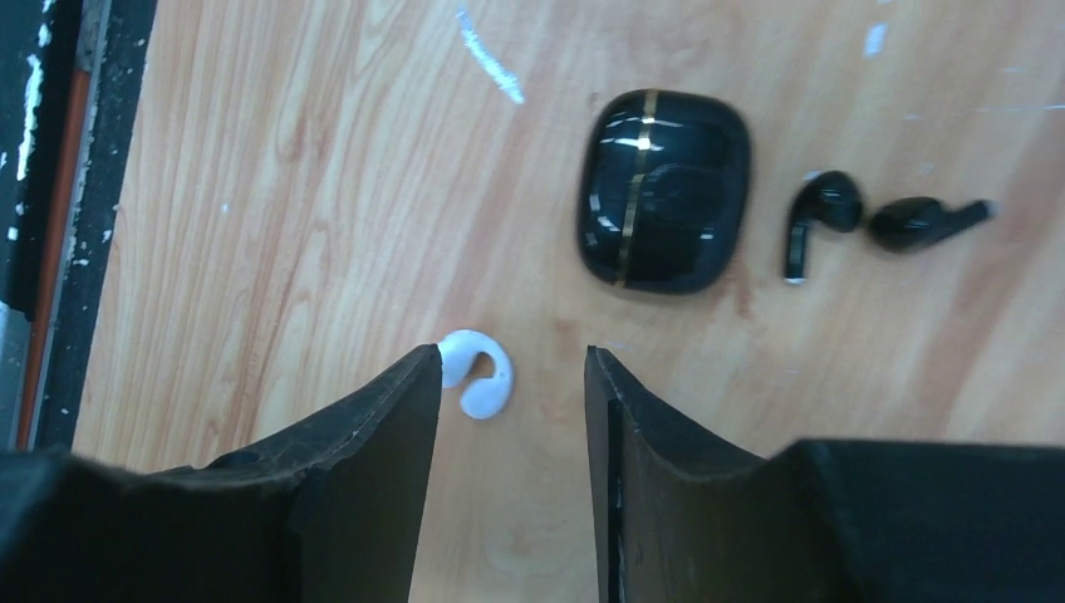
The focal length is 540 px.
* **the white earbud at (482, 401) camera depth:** 6.8 inches.
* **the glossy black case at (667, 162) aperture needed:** 1.6 inches.
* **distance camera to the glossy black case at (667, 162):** 5.3 inches.
